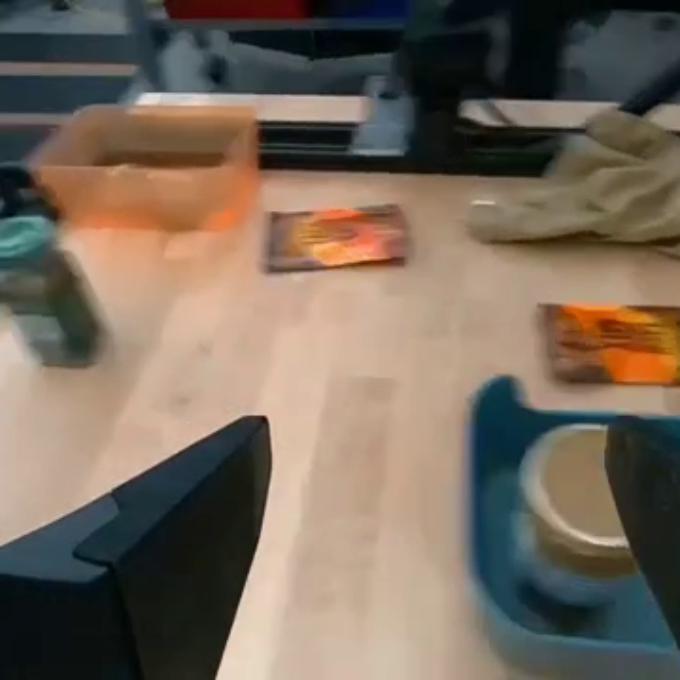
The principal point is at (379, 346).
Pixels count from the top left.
Relative to the camera, where is the lid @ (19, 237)? Axes are x right, y down, z forward; units are cm.
(-23.4, -7.1, 39.6)
pos of the green-lidded jar relative to cam, x right, y down, z forward, in cm
(-22.8, -4.8, 39.8)
